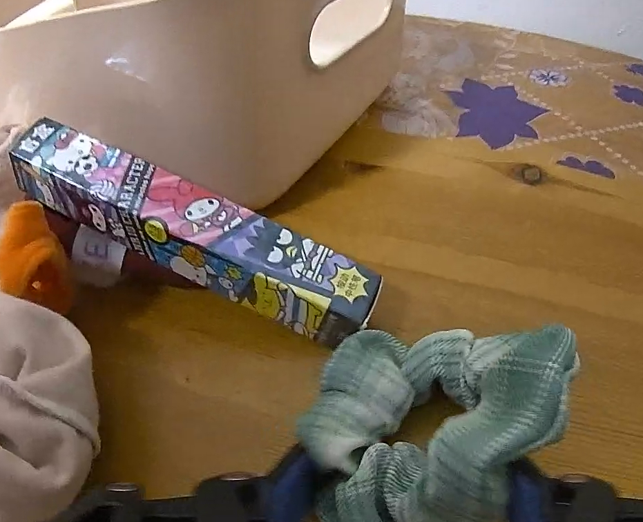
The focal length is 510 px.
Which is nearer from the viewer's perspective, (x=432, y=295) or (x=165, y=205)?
(x=165, y=205)

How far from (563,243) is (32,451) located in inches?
8.92

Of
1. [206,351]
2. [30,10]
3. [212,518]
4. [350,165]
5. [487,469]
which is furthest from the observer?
[30,10]

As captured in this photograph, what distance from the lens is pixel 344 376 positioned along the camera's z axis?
0.455 feet

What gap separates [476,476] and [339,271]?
0.311 feet

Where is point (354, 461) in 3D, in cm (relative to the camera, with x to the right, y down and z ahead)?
(0.7, 5.0, 12.2)

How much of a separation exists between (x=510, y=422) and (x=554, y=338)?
0.075 ft

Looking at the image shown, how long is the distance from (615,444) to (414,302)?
9.5 cm

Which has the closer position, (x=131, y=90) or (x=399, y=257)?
(x=131, y=90)

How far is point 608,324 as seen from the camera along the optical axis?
0.18 metres

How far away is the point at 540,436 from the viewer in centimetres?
10.0

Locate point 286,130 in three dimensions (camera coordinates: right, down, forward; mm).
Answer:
(-17, -58, 223)

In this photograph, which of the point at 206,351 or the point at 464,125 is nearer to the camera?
the point at 206,351

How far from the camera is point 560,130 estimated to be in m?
0.28

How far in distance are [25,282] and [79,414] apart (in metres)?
0.06

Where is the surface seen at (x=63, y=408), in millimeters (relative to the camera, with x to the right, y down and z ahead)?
(-85, 43, 146)

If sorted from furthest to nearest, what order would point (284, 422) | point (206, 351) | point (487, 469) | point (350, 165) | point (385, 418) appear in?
point (350, 165)
point (206, 351)
point (284, 422)
point (385, 418)
point (487, 469)

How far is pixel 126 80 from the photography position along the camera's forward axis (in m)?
0.19

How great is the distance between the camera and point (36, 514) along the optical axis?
0.438ft

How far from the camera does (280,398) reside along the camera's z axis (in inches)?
7.15

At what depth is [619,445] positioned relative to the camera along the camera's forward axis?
15.0 centimetres

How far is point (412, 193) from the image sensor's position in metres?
0.25

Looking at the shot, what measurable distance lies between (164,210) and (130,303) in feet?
0.21
